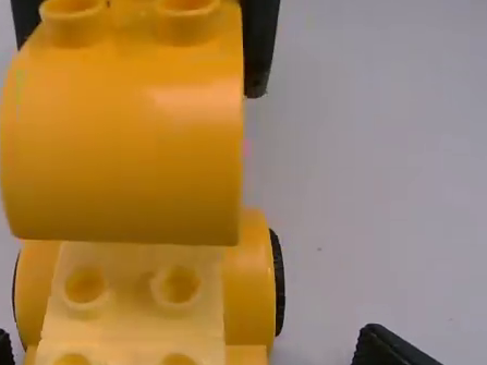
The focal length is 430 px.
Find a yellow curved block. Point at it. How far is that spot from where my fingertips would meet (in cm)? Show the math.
Where the fingertips would meet: at (184, 350), depth ≈ 9.5 cm
Yellow curved block: at (121, 116), depth ≈ 5.3 cm
Forward = object depth - fingertip depth = 5.3 - 9.5 = -4.2 cm
Right of the fingertips ≈ -0.8 cm
Down from the fingertips ≈ -4.4 cm
Distance = √(forward² + right² + down²) = √((-4.2)² + (-0.8)² + (-4.4)²) = 6.1 cm
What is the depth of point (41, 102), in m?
0.054
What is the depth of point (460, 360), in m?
0.106
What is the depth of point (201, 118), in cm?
5.2
